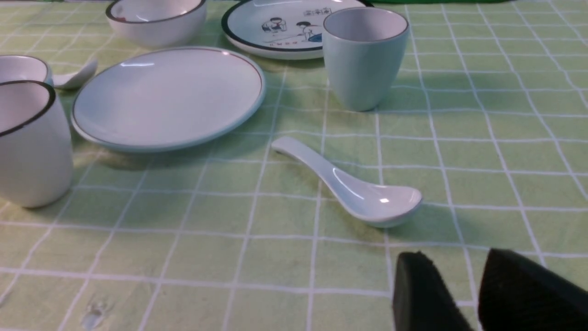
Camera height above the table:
0.226 meters
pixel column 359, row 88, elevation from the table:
0.029 meters
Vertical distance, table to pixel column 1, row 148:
0.068 meters
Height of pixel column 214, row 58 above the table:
0.015 meters
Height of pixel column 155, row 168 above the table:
0.000 meters
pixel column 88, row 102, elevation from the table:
0.015 meters
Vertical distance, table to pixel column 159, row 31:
0.042 meters
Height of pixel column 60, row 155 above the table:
0.039 meters
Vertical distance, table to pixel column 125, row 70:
0.016 meters
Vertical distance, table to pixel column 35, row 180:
0.032 meters
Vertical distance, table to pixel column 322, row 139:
0.000 meters
